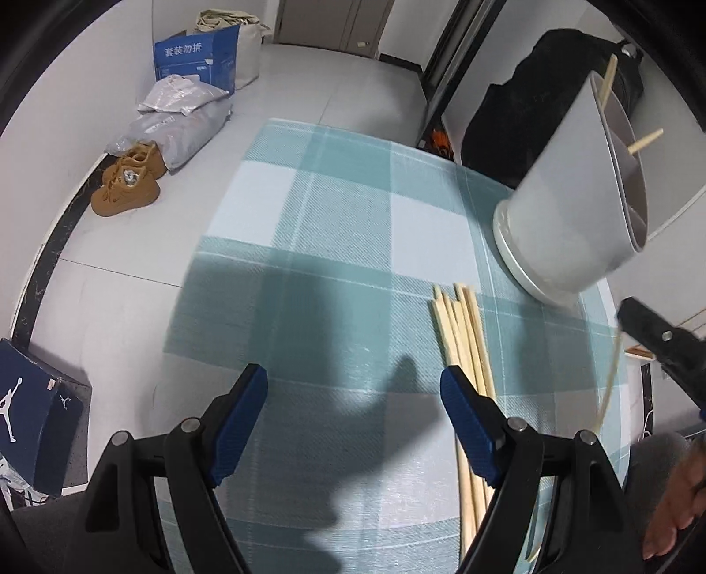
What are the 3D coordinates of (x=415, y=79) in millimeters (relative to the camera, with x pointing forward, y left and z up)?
(1477, -466, 1642)

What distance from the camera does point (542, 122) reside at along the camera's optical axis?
271 millimetres

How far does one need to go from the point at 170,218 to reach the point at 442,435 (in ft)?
2.54

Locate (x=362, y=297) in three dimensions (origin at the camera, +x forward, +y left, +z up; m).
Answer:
(0.152, -0.006, 0.002)

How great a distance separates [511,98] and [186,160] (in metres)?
0.89

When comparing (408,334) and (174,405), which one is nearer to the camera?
(174,405)

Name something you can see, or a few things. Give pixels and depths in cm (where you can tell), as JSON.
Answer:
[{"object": "blue carton", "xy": [194, 58]}, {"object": "dark shoebox", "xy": [31, 411]}, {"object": "holder", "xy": [574, 212], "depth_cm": 12.3}, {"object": "black bag", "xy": [530, 88]}]

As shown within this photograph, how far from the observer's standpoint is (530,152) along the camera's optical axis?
1.052 ft

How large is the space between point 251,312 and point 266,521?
105 millimetres

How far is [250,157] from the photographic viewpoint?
0.18m

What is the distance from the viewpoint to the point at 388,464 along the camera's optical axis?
11.7 centimetres

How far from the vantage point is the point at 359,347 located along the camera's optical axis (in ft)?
0.46

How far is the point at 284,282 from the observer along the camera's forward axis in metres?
0.14

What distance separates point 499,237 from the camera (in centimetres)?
19.3

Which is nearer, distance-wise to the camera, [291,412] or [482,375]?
[291,412]

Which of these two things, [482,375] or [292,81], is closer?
[482,375]

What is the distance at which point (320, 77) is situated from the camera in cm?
113.8

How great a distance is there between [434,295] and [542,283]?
3.81 inches
